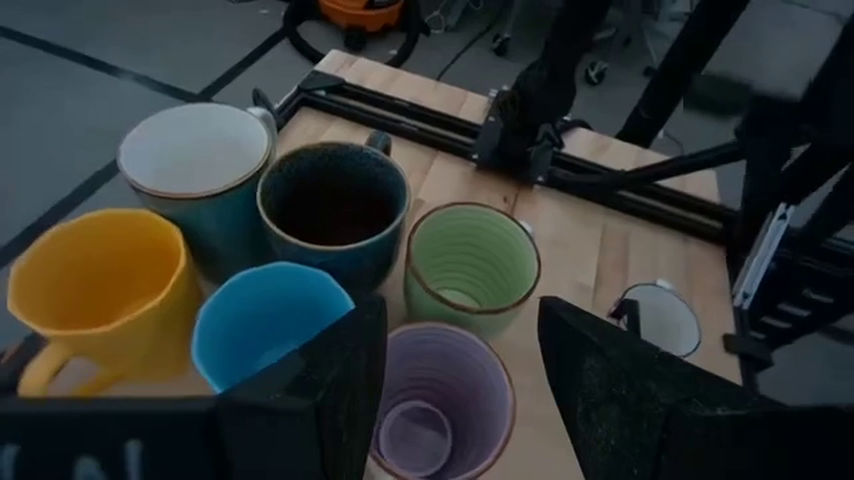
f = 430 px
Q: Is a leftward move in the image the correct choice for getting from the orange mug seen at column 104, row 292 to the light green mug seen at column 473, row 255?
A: No.
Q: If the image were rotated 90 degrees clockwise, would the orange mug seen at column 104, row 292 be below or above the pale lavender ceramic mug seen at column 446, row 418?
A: Above.
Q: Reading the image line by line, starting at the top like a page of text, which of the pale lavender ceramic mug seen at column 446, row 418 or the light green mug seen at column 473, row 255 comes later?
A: The pale lavender ceramic mug.
